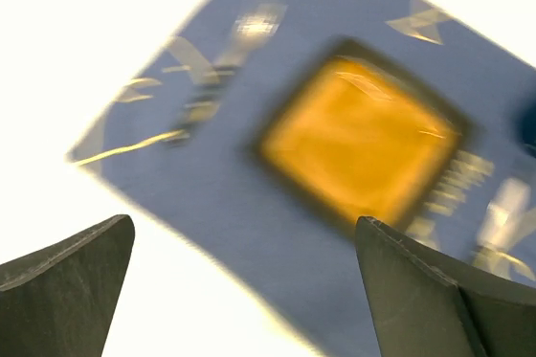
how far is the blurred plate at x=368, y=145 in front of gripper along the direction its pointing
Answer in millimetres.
222 millimetres
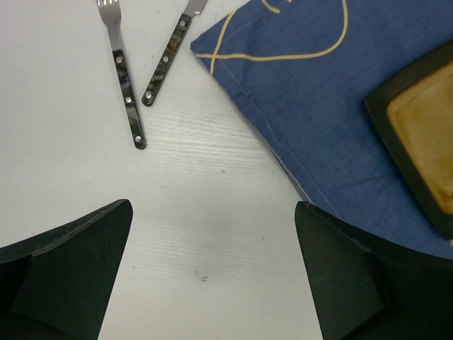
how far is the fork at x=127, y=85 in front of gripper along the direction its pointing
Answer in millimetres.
195 millimetres
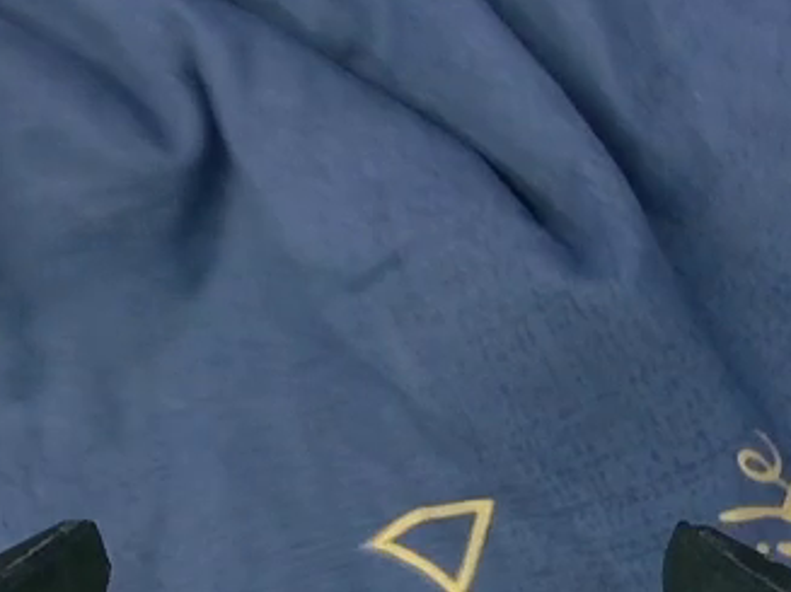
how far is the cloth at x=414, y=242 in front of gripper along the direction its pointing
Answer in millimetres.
127 millimetres
